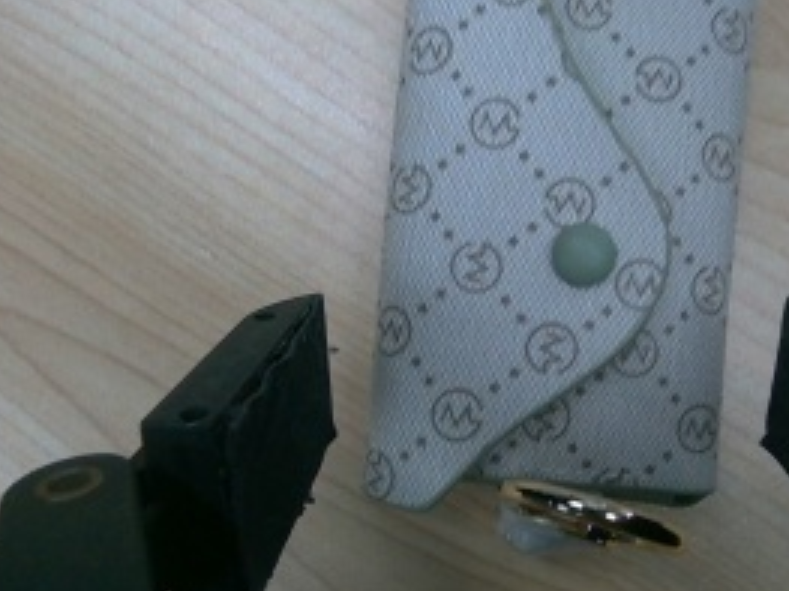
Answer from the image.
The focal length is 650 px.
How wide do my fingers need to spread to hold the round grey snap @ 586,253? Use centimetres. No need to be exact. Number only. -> 1
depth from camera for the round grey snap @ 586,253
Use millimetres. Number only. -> 106
